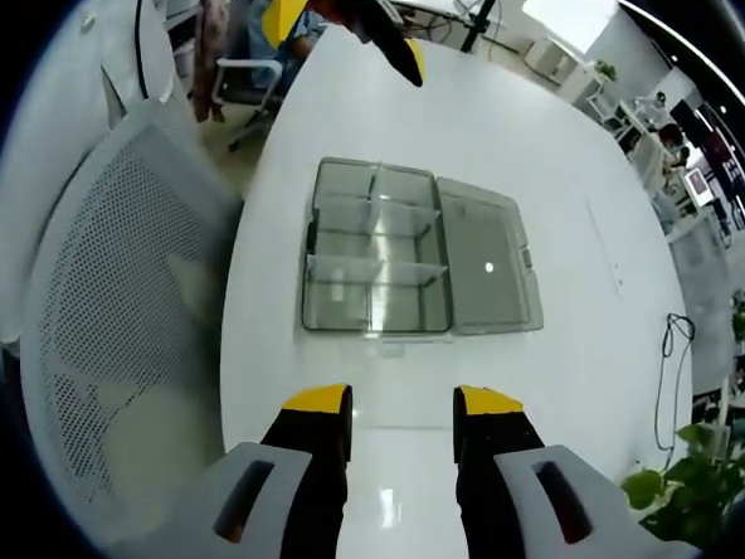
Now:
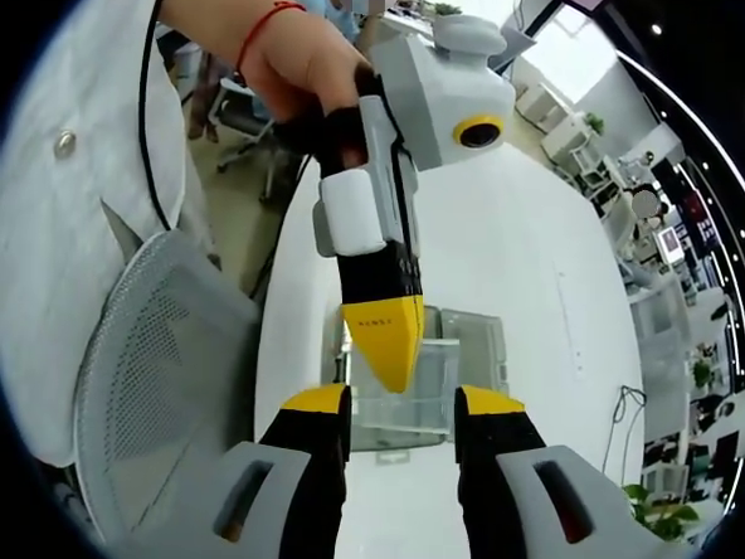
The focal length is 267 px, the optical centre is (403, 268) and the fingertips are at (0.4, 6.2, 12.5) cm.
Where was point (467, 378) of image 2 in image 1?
[481, 259]
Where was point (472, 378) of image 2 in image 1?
[486, 260]
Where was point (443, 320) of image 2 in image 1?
[442, 194]
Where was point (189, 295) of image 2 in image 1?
[163, 162]
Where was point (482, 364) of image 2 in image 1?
[499, 247]
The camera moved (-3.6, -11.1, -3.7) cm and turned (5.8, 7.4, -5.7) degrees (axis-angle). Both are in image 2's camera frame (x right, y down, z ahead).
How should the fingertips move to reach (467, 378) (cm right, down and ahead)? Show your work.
Same point in image 1: (481, 259)
Lens distortion: too large to triangulate
Depth by eye ≈ 30.8 cm
Right of the camera ≈ 8.0 cm
Down from the camera ≈ 13.8 cm
Offset = (right, down, depth) - fingertips = (8.0, 13.8, 30.8) - (0.4, 6.2, 12.5) = (7.6, 7.6, 18.3) cm
Between the fingers? no
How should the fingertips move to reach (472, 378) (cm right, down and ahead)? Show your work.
Same point in image 1: (486, 260)
Lens distortion: too large to triangulate
Depth by eye ≈ 31.2 cm
Right of the camera ≈ 8.8 cm
Down from the camera ≈ 14.0 cm
Offset = (right, down, depth) - fingertips = (8.8, 14.0, 31.2) - (0.4, 6.2, 12.5) = (8.4, 7.8, 18.7) cm
Between the fingers? no
